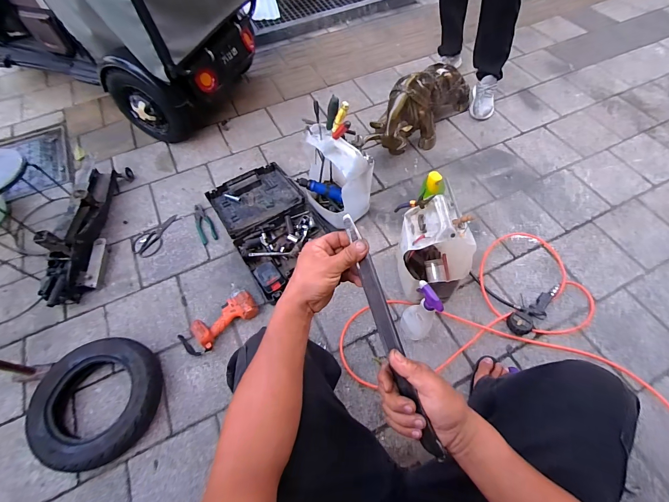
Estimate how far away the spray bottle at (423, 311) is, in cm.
90.3
